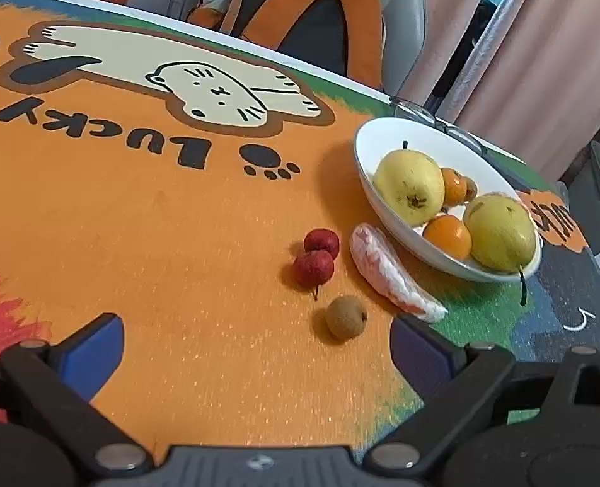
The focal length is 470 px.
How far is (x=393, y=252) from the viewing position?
1.156 ft

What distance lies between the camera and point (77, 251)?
259 mm

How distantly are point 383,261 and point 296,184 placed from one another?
10.8cm

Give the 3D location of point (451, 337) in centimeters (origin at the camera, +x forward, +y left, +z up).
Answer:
(33.7, -11.5, -7.2)

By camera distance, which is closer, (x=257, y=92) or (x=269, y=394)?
(x=269, y=394)

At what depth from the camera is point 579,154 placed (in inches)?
78.31

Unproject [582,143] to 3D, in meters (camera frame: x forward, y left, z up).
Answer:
(1.918, -1.365, 0.444)

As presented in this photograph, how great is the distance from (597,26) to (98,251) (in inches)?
78.80

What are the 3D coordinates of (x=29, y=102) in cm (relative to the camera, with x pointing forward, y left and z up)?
(32.6, 22.1, 11.4)

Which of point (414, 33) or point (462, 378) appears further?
point (414, 33)

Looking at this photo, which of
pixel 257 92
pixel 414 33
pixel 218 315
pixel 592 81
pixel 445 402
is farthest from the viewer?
pixel 592 81

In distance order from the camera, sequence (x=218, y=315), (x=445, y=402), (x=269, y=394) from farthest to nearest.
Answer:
(x=218, y=315) > (x=269, y=394) > (x=445, y=402)

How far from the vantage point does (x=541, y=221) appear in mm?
540

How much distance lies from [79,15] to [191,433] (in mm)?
476

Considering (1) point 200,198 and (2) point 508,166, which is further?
(2) point 508,166

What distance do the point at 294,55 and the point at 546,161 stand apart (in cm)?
171.6

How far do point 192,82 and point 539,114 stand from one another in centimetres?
180.0

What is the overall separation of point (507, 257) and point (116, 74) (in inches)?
15.18

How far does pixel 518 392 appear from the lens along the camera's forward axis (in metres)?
0.092

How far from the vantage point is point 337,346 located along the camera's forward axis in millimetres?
292

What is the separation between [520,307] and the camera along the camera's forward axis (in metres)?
0.399

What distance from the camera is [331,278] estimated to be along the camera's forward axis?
33.1 cm

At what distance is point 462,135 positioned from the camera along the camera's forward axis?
1.913 ft
